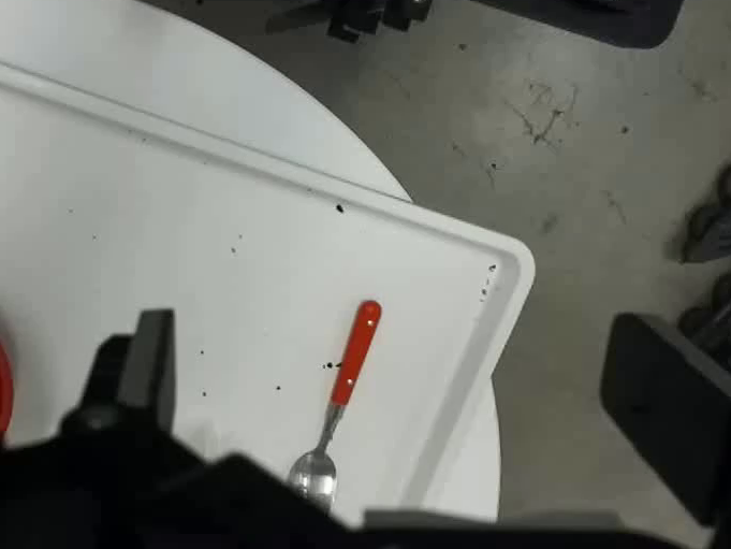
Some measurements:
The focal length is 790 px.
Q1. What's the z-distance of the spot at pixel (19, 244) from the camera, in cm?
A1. Approximately 52.7 centimetres.

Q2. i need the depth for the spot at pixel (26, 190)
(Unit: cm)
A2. Approximately 52.0 centimetres.

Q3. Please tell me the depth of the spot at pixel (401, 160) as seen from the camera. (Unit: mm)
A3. Approximately 1577 millimetres.

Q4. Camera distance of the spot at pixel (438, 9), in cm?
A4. Approximately 151.7 centimetres.

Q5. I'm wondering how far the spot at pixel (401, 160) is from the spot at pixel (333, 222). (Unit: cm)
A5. Approximately 99.7 centimetres.

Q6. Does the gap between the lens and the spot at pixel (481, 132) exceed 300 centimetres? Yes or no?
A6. No.

